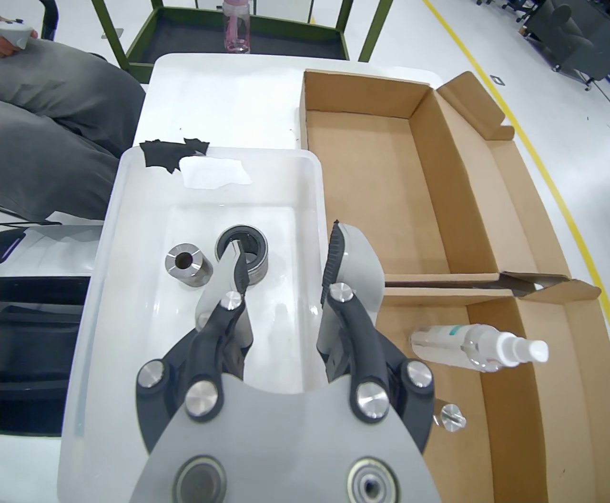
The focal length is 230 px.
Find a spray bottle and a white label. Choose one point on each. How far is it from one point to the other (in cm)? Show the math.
Spray bottle: at (467, 345), depth ≈ 19.2 cm
White label: at (215, 174), depth ≈ 26.0 cm
Offset across the image ≈ 29.6 cm
Depth offset = 26.0 - 19.2 = 6.8 cm
Total distance = √(offset across the image² + depth offset²) = √(29.6² + 6.8²) = 30.4 cm
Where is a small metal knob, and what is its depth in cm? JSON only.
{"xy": [452, 418], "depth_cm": 20.8}
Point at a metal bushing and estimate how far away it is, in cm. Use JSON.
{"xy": [187, 265], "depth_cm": 24.7}
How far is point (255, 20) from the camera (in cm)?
74.6
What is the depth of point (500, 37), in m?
2.190
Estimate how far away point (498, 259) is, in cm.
25.7
